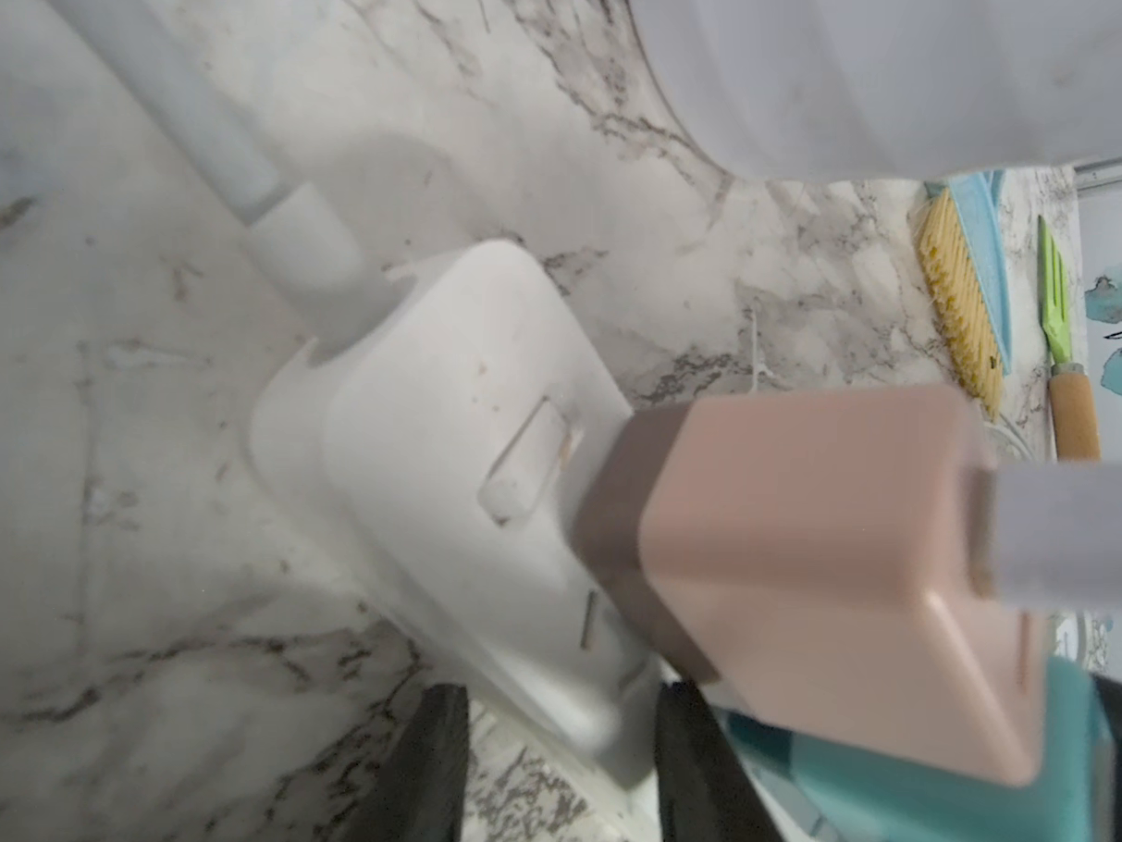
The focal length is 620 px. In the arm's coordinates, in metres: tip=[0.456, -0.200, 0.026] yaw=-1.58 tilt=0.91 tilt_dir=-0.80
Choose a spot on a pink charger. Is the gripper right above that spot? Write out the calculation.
Pink charger: pixel (807, 567)
Where the gripper would land: (549, 709)
Offset right in the image ≈ -0.006 m, ignoring height (the point only appears right of the landing spot because of the viewpoint)
Offset up in the image ≈ 0.027 m
Image right, in the arm's axes = (cos(yaw), sin(yaw)) = (cos(-1.58), sin(-1.58)) = (-0.009, -1.000)
Image up, in the arm's axes = (-sin(yaw), cos(yaw)) = (1.000, -0.009)
Move = offset right × image right + offset up × image up = -0.006 × (-0.009, -1.000) + 0.027 × (1.000, -0.009) = (0.027, 0.006) m
New position = tip + move = (0.456, -0.200) + (0.027, 0.006) = (0.483, -0.194) m
Distance to move = √(0.027² + 0.006²) = 0.028 m
Lined up (within 0.02 m)? 0.028 ≥ 0.02, so no
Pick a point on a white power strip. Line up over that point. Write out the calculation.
White power strip: pixel (480, 416)
Where the gripper would land: (549, 709)
Offset right in the image ≈ -0.024 m
Offset up in the image ≈ 0.041 m
Image right, in the arm's axes = (cos(yaw), sin(yaw)) = (cos(-1.58), sin(-1.58)) = (-0.009, -1.000)
Image up, in the arm's axes = (-sin(yaw), cos(yaw)) = (1.000, -0.009)
Move = offset right × image right + offset up × image up = -0.024 × (-0.009, -1.000) + 0.041 × (1.000, -0.009) = (0.041, 0.024) m
New position = tip + move = (0.456, -0.200) + (0.041, 0.024) = (0.497, -0.176) m
Distance to move = √(0.041² + 0.024²) = 0.048 m
Lined up before the move (within 0.02 m)? 0.048 ≥ 0.02, so no
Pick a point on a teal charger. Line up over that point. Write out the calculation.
Teal charger: pixel (949, 811)
Where the gripper would land: (549, 709)
Offset right in the image ≈ 0.025 m
Offset up in the image ≈ -0.006 m
Image right, in the arm's axes = (cos(yaw), sin(yaw)) = (cos(-1.58), sin(-1.58)) = (-0.009, -1.000)
Image up, in the arm's axes = (-sin(yaw), cos(yaw)) = (1.000, -0.009)
Move = offset right × image right + offset up × image up = 0.025 × (-0.009, -1.000) + (-0.006) × (1.000, -0.009) = (-0.006, -0.025) m
New position = tip + move = (0.456, -0.200) + (-0.006, -0.025) = (0.450, -0.225) m
Distance to move = √((-0.006)² + (-0.025)²) = 0.026 m
Lined up before the move (within 0.02 m)? 0.026 ≥ 0.02, so no
